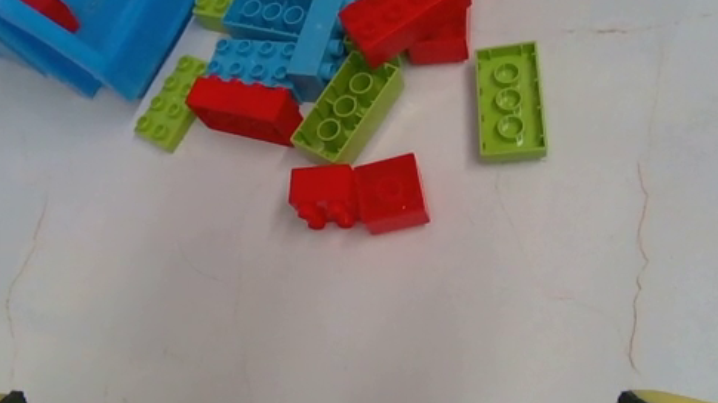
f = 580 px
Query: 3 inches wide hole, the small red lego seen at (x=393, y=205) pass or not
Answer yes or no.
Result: yes
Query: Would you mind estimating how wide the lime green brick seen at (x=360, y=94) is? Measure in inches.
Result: about 1.4 inches
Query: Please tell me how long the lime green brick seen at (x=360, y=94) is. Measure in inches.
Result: about 2.4 inches
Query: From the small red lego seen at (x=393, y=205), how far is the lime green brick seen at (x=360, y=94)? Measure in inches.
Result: about 2.7 inches
